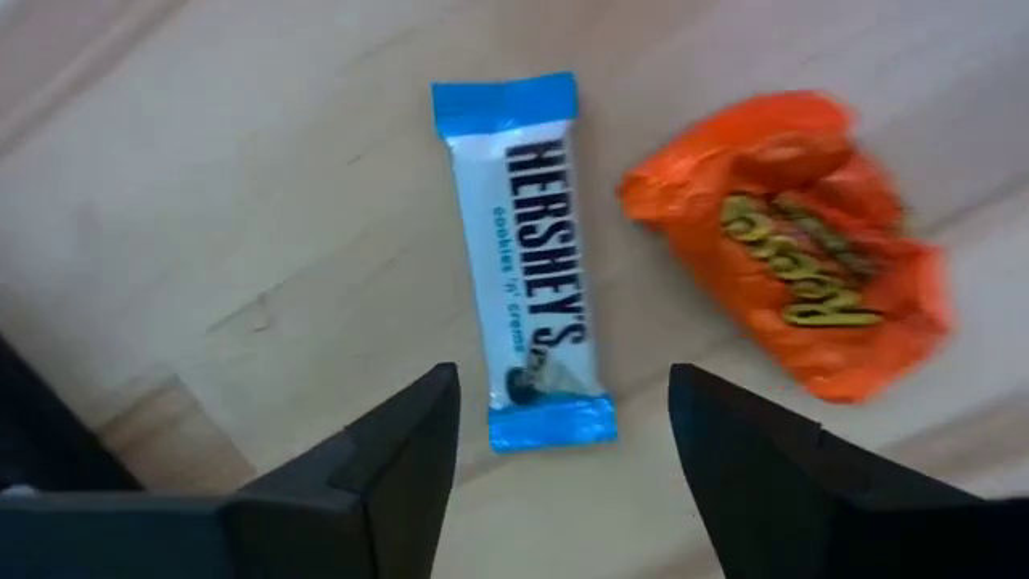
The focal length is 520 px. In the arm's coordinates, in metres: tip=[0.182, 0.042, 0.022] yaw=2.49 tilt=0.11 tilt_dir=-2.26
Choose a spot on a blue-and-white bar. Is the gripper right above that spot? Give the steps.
Blue-and-white bar: pixel (528, 262)
Spot straight below the gripper: (558, 346)
Gap right in the picture ≈ -0.008 m
Gap up in the picture ≈ 0.022 m
Picture right, in the arm's axes = (cos(yaw), sin(yaw)) = (cos(2.49), sin(2.49)) = (-0.795, 0.606)
Picture up, in the arm's axes = (-sin(yaw), cos(yaw)) = (-0.606, -0.795)
Move = gap right * picture right + gap up * picture up = -0.008 * (-0.795, 0.606) + 0.022 * (-0.606, -0.795) = (-0.007, -0.022) m
Goal = tip + move = (0.182, 0.042) + (-0.007, -0.022) = (0.175, 0.020) m
Length of the move = sqrt((-0.007)^2 + (-0.022)^2) = 0.023 m
Lined up (within 0.02 m)? 0.023 >= 0.02, so no
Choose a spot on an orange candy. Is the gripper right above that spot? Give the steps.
Orange candy: pixel (798, 256)
Spot straight below the gripper: (558, 346)
Gap right in the picture ≈ 0.054 m
Gap up in the picture ≈ 0.025 m
Picture right, in the arm's axes = (cos(yaw), sin(yaw)) = (cos(2.49), sin(2.49)) = (-0.795, 0.606)
Picture up, in the arm's axes = (-sin(yaw), cos(yaw)) = (-0.606, -0.795)
Move = gap right * picture right + gap up * picture up = 0.054 * (-0.795, 0.606) + 0.025 * (-0.606, -0.795) = (-0.058, 0.013) m
Goal = tip + move = (0.182, 0.042) + (-0.058, 0.013) = (0.124, 0.055) m
Length of the move = sqrt((-0.058)^2 + 0.013^2) = 0.059 m
Lined up (within 0.02 m)? 0.059 >= 0.02, so no
